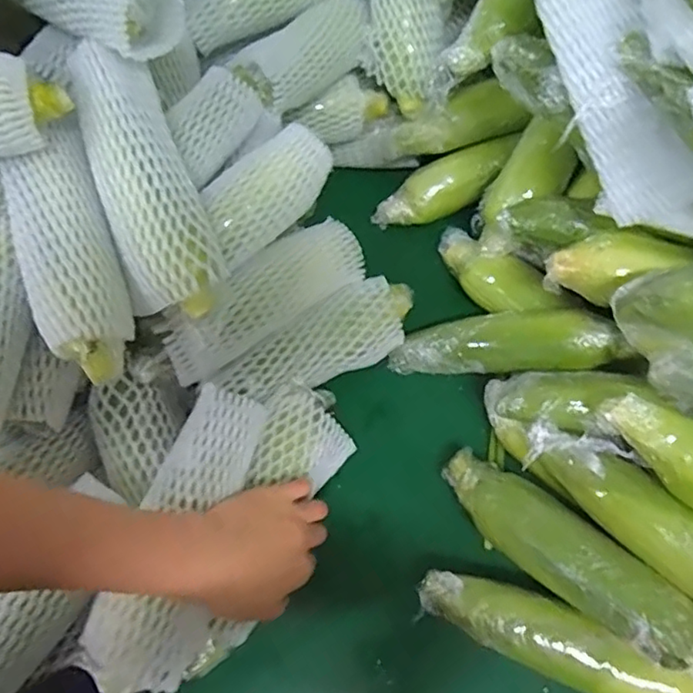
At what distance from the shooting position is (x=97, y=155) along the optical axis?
44.8cm

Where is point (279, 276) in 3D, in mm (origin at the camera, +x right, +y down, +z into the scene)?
(-61, -64, 553)

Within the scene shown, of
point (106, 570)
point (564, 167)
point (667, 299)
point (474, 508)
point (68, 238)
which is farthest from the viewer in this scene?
point (564, 167)

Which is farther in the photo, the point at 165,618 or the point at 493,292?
the point at 493,292

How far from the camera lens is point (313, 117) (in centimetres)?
63.0

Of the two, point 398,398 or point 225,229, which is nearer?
point 225,229

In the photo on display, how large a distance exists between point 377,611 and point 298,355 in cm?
22.8

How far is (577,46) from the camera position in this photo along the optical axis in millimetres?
416

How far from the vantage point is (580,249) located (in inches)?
19.20

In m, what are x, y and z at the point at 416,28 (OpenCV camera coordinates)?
(0.068, -0.308, 0.590)

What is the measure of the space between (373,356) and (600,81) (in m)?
0.291

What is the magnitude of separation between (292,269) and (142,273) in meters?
0.155

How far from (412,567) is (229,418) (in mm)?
204

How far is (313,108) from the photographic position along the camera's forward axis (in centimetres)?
62.6

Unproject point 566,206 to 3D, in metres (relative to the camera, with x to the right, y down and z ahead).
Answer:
(0.191, -0.121, 0.528)

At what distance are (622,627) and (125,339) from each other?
0.410 meters

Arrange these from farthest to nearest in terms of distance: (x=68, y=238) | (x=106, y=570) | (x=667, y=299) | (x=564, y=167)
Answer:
(x=564, y=167) > (x=68, y=238) > (x=667, y=299) > (x=106, y=570)

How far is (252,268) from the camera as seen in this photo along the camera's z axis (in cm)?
54.3

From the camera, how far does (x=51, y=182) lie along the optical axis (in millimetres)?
451

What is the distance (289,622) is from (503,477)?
0.705ft

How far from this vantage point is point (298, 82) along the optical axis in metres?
0.559

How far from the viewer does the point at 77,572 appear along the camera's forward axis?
0.341 m
